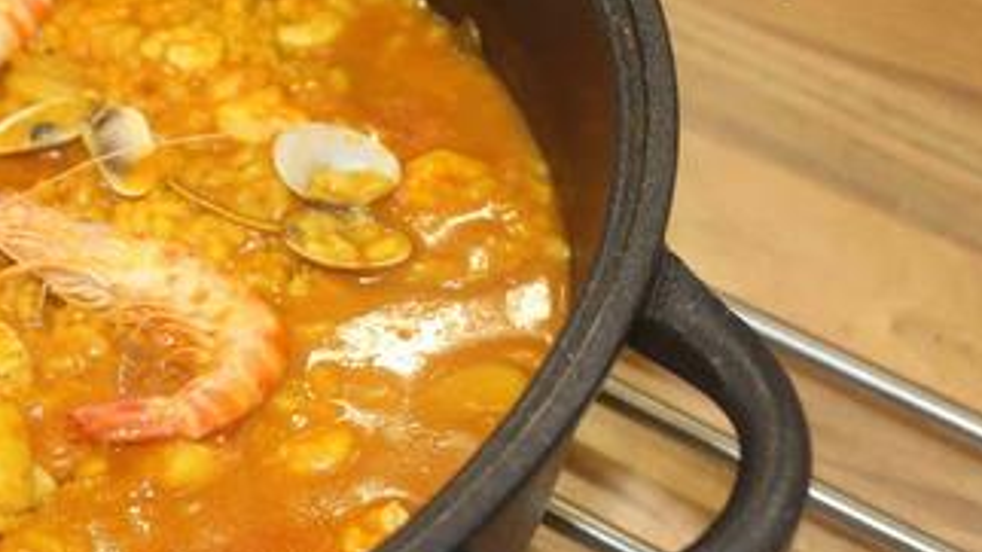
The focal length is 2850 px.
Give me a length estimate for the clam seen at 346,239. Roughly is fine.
approx. 3 centimeters

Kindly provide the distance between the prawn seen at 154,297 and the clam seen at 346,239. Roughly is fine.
approx. 5 centimeters

